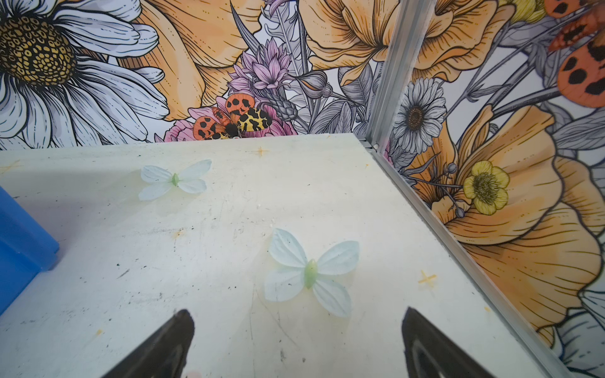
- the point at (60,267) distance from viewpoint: 8.4 inches
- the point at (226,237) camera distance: 9.9 inches
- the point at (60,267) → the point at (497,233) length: 19.7 inches
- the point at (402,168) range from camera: 17.1 inches
